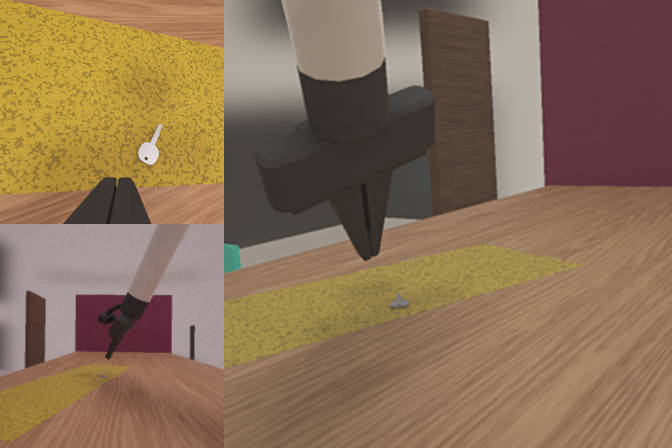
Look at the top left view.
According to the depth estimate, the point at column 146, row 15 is 278 mm from the camera.
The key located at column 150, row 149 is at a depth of 191 mm.
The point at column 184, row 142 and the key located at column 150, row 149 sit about 48 mm from each other.
